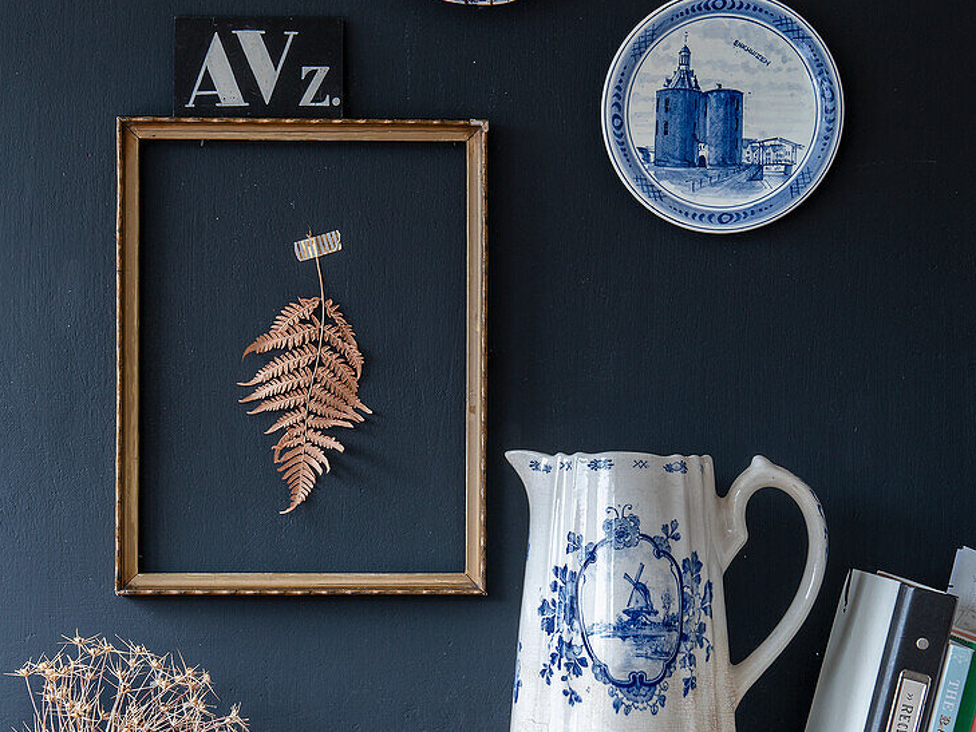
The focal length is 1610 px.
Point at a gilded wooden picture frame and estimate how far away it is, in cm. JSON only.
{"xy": [234, 299], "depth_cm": 126.4}
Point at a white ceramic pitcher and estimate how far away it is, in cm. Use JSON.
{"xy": [636, 629], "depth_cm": 112.5}
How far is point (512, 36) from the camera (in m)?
1.281
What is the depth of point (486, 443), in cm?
125.9
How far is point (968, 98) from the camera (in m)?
1.286
